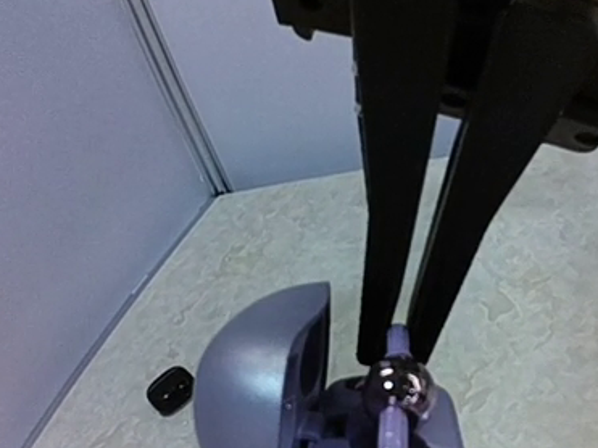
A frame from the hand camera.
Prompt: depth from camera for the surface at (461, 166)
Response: 9.8 cm

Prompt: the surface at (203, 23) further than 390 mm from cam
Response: Yes

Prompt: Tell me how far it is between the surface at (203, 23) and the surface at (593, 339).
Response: 75.6 cm

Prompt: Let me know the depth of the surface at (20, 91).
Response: 67.2 cm

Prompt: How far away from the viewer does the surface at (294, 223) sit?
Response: 78.3 cm

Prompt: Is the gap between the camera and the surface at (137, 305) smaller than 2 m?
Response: Yes

